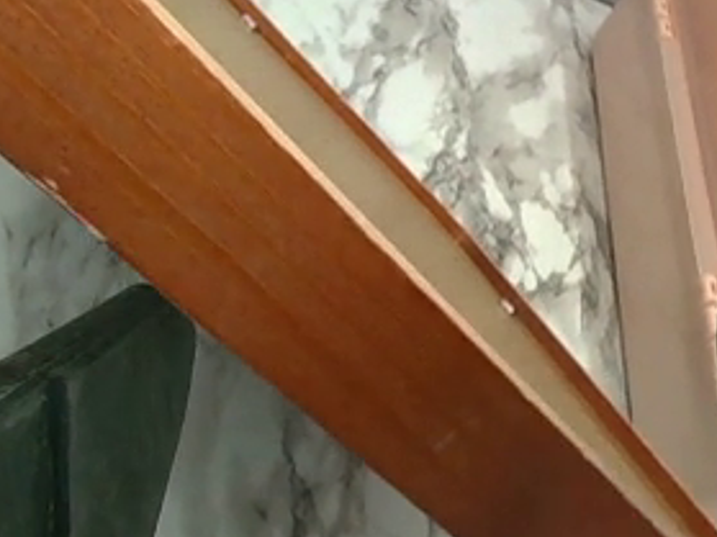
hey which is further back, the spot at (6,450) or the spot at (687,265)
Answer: the spot at (687,265)
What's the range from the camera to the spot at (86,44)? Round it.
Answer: about 9 cm
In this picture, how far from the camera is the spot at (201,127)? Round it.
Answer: about 10 cm
